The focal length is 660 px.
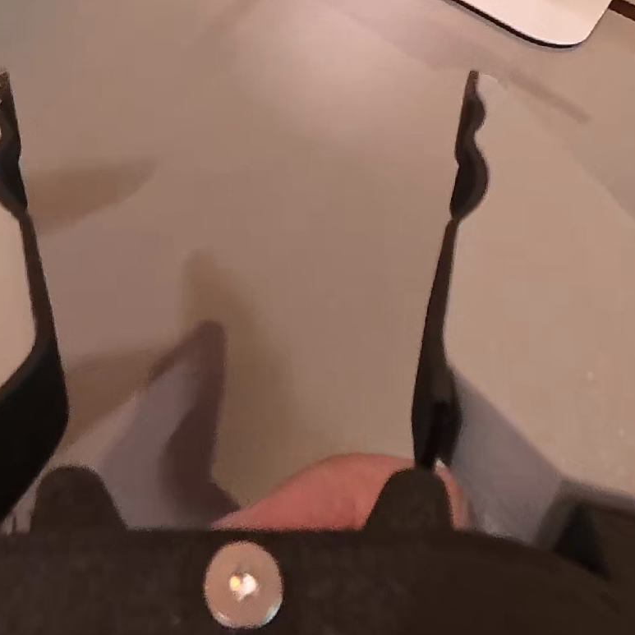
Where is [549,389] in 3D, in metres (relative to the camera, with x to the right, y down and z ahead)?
(0.023, 0.006, 0.077)

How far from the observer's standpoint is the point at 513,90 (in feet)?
1.038

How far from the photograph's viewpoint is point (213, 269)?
22.1 centimetres

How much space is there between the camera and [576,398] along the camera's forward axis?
76 mm

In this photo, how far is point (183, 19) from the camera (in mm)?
277

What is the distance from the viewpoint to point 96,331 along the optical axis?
0.200 meters

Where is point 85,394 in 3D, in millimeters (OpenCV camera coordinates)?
(-66, 18, 192)

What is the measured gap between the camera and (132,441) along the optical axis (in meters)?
0.190

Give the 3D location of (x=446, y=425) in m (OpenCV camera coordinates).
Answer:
(0.013, 0.010, 0.080)

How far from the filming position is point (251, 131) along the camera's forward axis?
255 millimetres

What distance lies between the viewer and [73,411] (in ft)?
0.619

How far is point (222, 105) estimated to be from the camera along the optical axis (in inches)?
10.12
